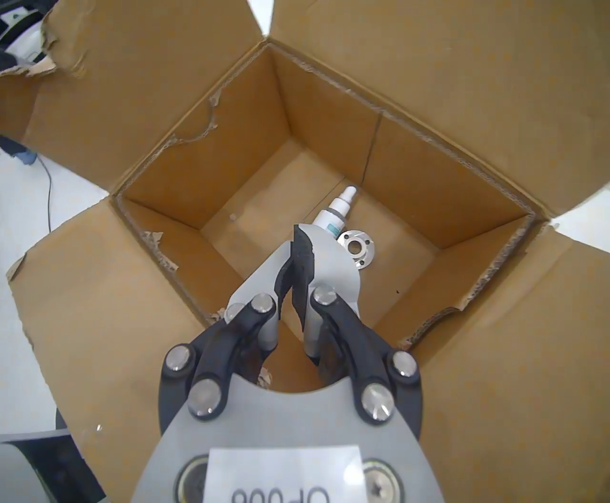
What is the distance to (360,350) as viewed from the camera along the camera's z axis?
0.069 m

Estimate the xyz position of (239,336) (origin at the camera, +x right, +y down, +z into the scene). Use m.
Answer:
(-0.018, 0.031, 0.075)

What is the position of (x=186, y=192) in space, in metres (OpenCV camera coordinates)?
(-0.144, -0.065, 0.298)

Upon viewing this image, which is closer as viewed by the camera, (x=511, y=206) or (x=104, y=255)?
(x=511, y=206)

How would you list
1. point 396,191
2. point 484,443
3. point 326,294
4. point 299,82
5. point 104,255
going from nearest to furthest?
point 326,294, point 484,443, point 104,255, point 299,82, point 396,191

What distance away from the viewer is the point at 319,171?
0.360 meters

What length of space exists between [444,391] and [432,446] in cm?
3.2

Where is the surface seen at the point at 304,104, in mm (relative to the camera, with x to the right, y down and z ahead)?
(10, -163, 266)

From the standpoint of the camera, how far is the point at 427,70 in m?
0.147

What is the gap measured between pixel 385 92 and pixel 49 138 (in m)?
0.271

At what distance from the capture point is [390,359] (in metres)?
0.070

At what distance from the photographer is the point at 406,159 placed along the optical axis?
22.4cm

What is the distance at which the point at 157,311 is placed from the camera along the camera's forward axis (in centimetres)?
18.1

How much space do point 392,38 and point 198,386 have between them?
8.88 inches

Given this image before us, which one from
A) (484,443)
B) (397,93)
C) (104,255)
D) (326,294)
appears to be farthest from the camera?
(104,255)

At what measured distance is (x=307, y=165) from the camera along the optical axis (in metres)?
0.365

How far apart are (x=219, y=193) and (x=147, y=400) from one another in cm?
26.7

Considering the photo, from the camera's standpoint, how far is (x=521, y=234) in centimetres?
16.0

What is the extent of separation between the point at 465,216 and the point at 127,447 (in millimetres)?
343

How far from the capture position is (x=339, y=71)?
19.2 cm

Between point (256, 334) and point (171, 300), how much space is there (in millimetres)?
136

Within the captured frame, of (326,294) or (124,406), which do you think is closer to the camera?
(326,294)

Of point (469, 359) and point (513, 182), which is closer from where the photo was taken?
point (469, 359)
